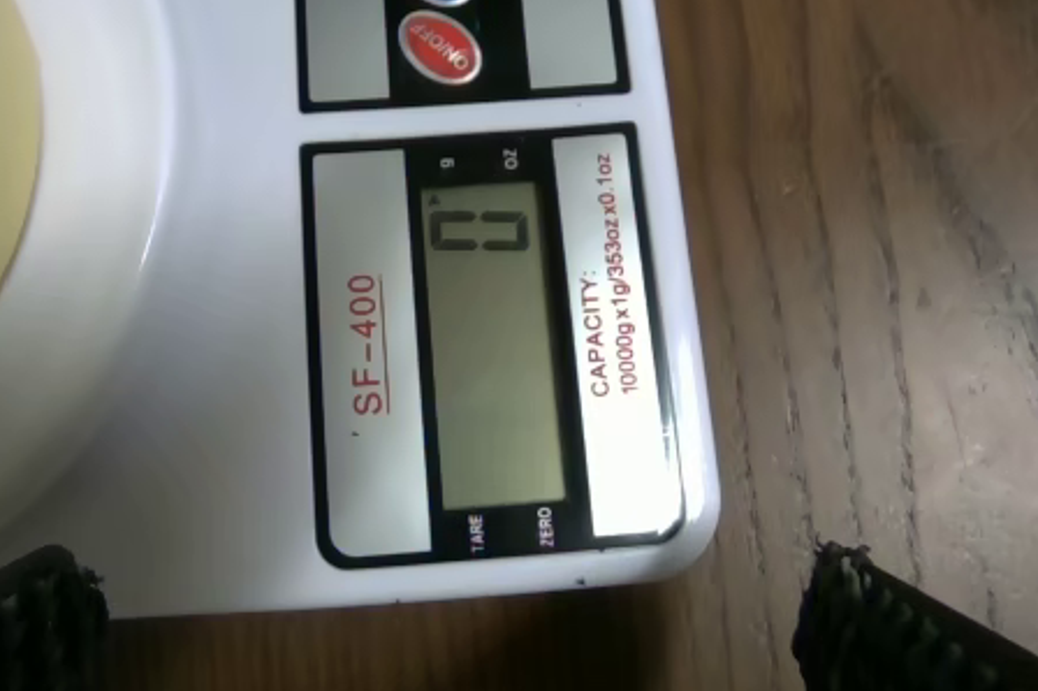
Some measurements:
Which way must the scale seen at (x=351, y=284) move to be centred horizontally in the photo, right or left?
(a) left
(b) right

b

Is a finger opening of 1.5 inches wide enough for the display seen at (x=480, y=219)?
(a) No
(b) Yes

b

